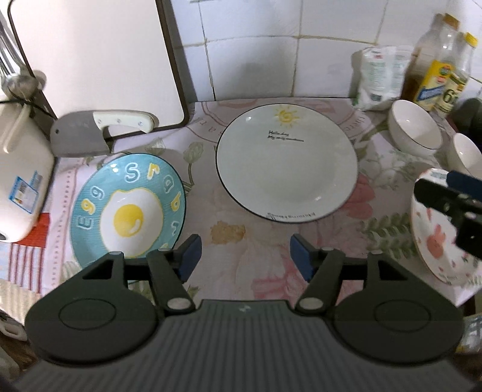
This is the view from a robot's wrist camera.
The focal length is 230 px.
Operator: how wide the white sun plate @ x=286, y=162 is, in centimeters?
Robot: roughly 19.4 centimetres
Operator: For the log: distance between the white cutting board @ x=99, y=63 and the white sun plate @ x=286, y=162, in centimeters?
Robot: roughly 32.4 centimetres
Operator: Let me know the depth of the white sun plate @ x=286, y=162. (in centimeters)
Robot: roughly 31.7 centimetres
